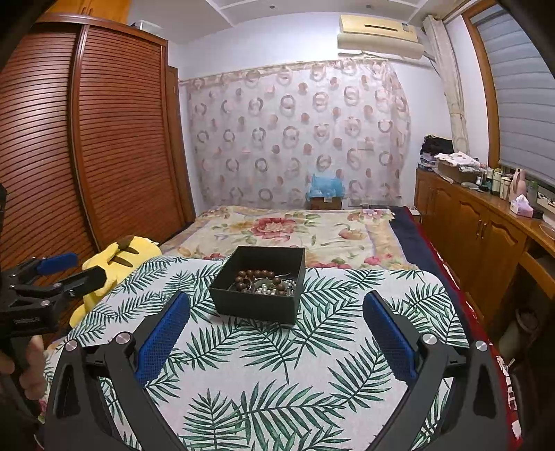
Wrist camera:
[request] how far pixel (132,133) from pixel (393,137)
(in metres) Round it. Format: JSON
[reply] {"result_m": 2.14}
[request] how far pixel (236,407) from pixel (113,160)
(in metres) Round it. Format: JSON
[reply] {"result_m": 1.13}
[request] how far pixel (411,149) from pixel (250,172)
(in metres) Round it. Format: JSON
[reply] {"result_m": 1.72}
[request] Pixel (132,133) and pixel (250,172): how much farther off is the second one? (in metres) Round it. Format: JSON
[reply] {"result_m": 1.30}
[request] Give me the range from the camera to pixel (236,407). (in metres) Round it. Format: JSON
[reply] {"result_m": 0.18}
[request] Looking at this photo, is pixel (113,160) farther from the camera than pixel (411,149)? Format: JSON
[reply] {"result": false}
[request] the camera and pixel (393,137) less than 1m apart? Format: JSON
[reply] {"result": false}
[request] What's the distance to pixel (97,230) from the camera position? (in metres) Round it. Format: JSON
[reply] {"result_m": 0.73}
